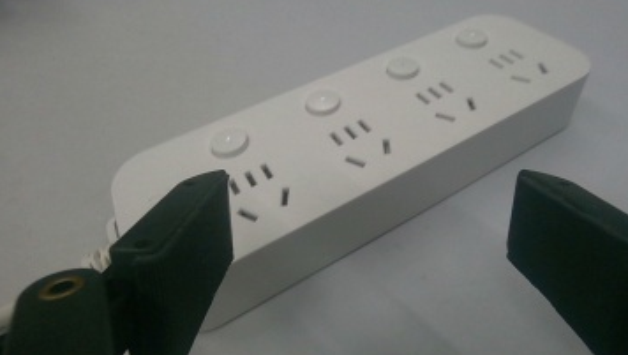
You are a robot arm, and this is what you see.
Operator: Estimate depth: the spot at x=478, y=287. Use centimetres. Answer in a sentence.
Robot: The spot at x=478, y=287 lies at roughly 13.3 cm from the camera.
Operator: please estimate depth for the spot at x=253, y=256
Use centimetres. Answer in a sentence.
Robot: From where the picture was taken, the spot at x=253, y=256 is about 11.6 cm away.
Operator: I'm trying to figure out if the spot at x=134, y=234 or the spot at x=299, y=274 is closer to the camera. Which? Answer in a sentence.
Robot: The nearer to the camera, of the spot at x=134, y=234 and the spot at x=299, y=274, is the spot at x=134, y=234.
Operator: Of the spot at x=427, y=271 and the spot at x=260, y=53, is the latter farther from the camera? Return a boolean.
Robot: True
